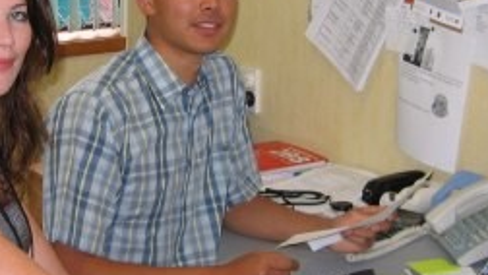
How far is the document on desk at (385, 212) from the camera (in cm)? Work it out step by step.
Edge pixels: (279, 247), (430, 176)
Real span ≈ 32.1 cm
Apparent span = √((430 - 279)² + (247 - 176)²) = 167 px
Focal length ≈ 1150 px
Distance = focal length × real span / apparent span = 1150 × 32.1 / 167 = 221.0 cm
